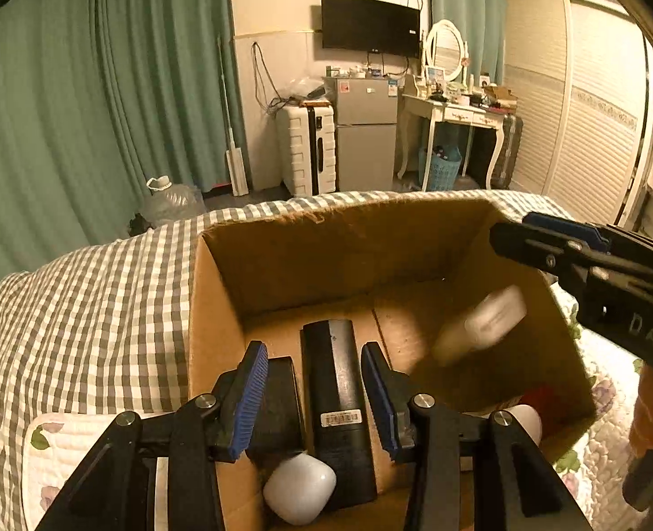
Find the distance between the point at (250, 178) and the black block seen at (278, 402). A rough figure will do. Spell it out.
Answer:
Seventy-nine inches.
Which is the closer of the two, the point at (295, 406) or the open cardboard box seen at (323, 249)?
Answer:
The point at (295, 406).
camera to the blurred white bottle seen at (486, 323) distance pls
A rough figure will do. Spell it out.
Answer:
Seven inches.
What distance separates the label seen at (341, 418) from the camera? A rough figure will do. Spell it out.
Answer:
Seven inches.
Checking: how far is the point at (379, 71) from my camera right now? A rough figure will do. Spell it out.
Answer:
Fifty-four inches.
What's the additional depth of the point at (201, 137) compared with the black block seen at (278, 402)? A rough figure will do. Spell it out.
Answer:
Fifty-eight inches.
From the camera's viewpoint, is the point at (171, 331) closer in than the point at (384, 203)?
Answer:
No.
